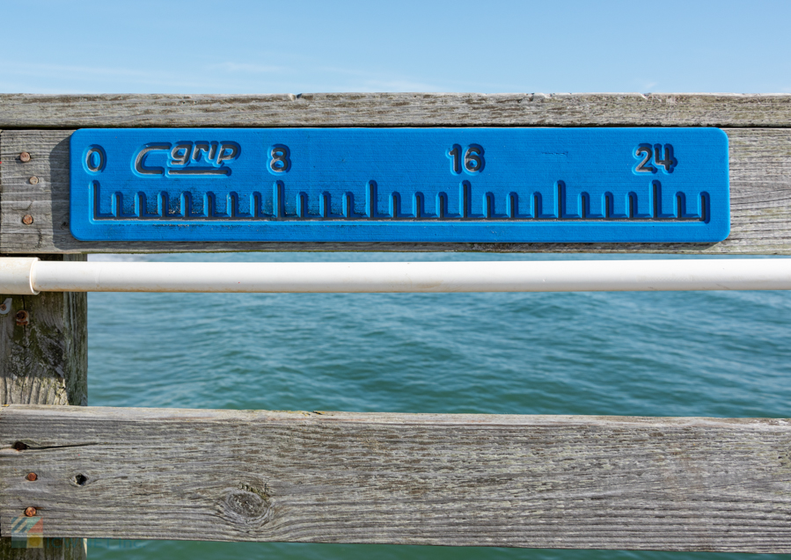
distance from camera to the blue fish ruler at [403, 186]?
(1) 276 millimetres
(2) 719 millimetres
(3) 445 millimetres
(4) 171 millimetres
2
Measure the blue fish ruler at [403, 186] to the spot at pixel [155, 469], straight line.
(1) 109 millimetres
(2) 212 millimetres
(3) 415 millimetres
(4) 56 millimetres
3
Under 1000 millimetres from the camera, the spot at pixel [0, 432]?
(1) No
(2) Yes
2
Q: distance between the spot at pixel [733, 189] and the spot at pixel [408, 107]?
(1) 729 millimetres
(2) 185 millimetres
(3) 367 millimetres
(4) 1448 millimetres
3
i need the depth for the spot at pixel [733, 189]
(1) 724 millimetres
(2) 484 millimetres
1
